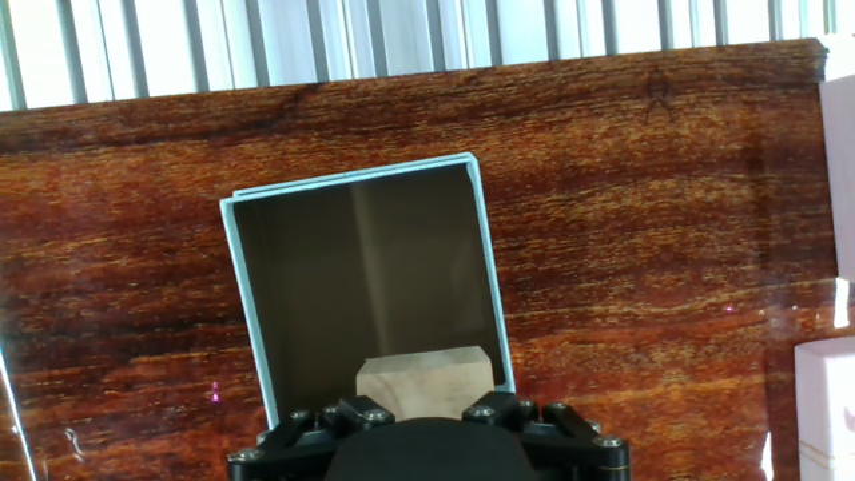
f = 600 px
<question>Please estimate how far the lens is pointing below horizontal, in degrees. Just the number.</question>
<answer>84</answer>
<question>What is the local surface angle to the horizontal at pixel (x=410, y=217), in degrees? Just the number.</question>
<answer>1</answer>
